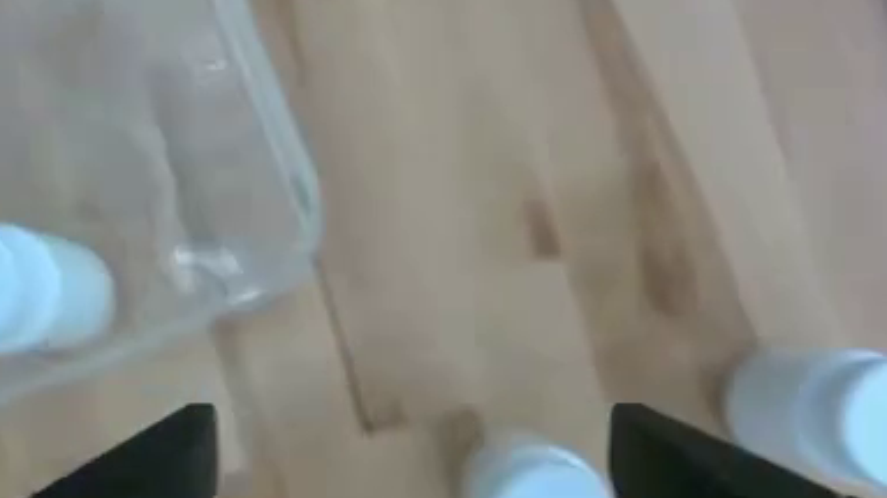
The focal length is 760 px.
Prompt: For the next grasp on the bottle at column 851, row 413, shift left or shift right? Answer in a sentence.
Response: To reach the bottle at column 851, row 413, the hand has to go right.

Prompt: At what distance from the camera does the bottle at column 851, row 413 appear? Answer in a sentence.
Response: Seen from the camera, the bottle at column 851, row 413 lies at a depth of 19.8 cm.

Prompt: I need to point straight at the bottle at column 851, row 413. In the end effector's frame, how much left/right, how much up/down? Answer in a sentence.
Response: The in-plane displacement from the gripper axis to the bottle at column 851, row 413 amounts to 11.9 cm to the right and 3.7 cm down.

